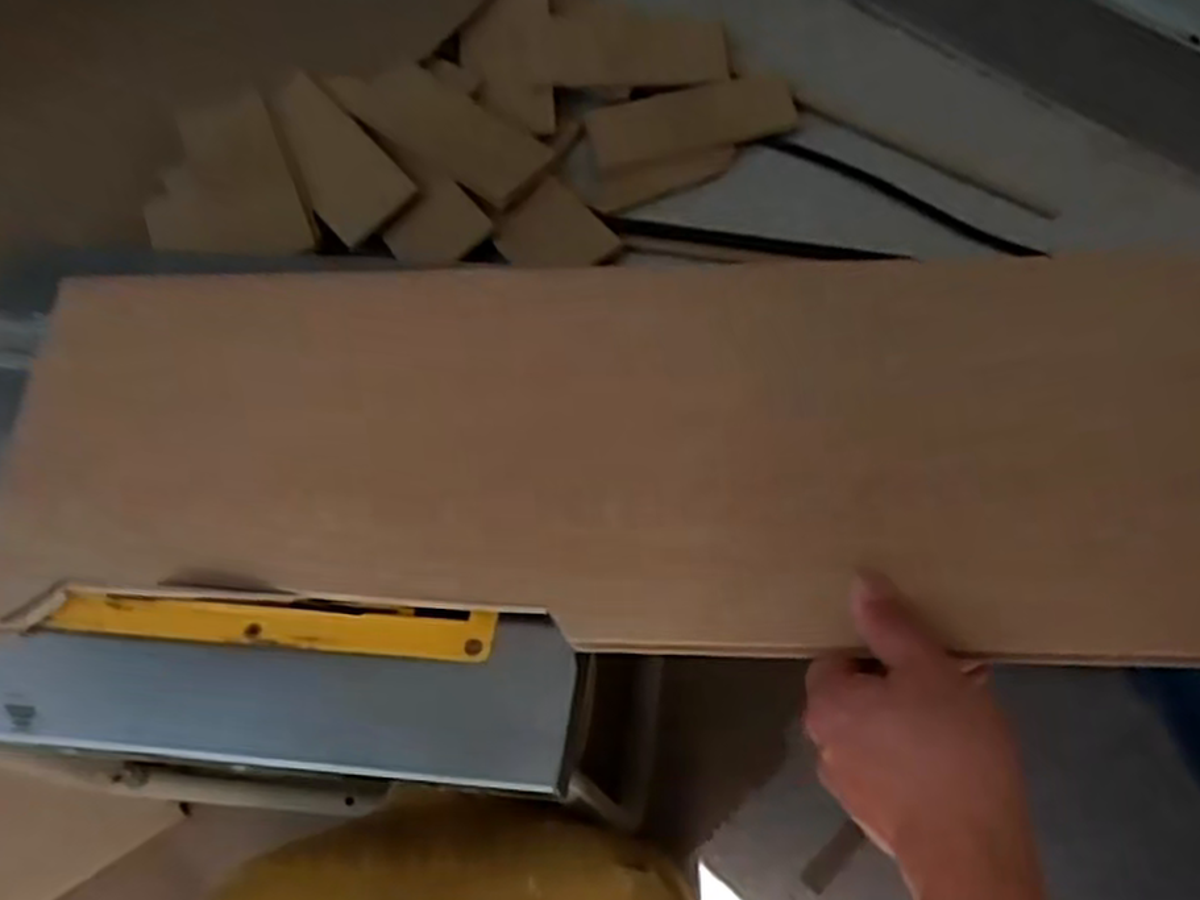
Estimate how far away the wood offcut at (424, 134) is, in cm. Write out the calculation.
Endpoints: (330, 77), (517, 194)
Actual size ≈ 21.7 cm
Apparent size = sqrt((517 - 330)^2 + (194 - 77)^2) = 221 px
Focal length ≈ 980 px
Depth = focal length * actual size / apparent size = 980 * 21.7 / 221 = 96.2 cm
